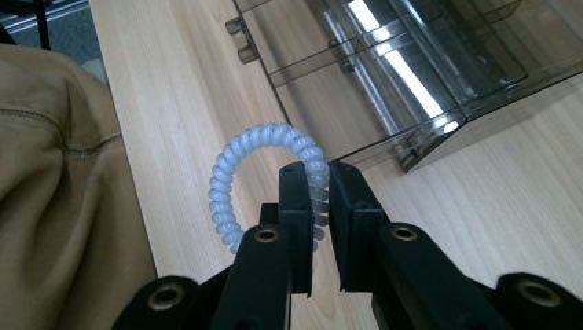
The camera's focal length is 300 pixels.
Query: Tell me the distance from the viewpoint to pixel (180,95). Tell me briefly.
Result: From the lens, pixel (180,95) is about 28.9 cm away.
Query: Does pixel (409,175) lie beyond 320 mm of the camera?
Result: No.
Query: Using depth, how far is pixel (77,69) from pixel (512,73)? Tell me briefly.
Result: From pixel (77,69) to pixel (512,73) it is 44.7 cm.
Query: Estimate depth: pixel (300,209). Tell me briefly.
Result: The z-distance from the camera to pixel (300,209) is 7.6 cm.
